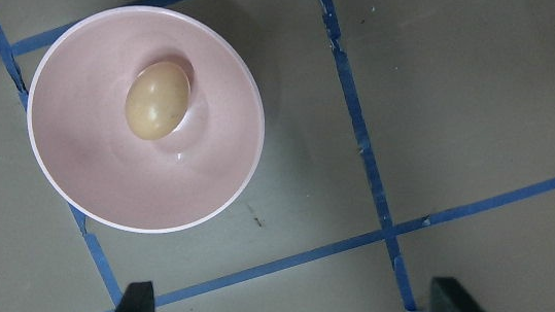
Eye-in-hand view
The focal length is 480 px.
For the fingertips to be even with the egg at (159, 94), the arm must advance 6.8 inches.
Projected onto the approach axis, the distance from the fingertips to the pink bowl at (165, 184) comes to 7.7 inches.
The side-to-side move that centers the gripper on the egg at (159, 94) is 3.0 inches left.
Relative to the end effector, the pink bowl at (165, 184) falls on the left.
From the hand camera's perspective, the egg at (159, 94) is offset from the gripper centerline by 2.4 inches up.
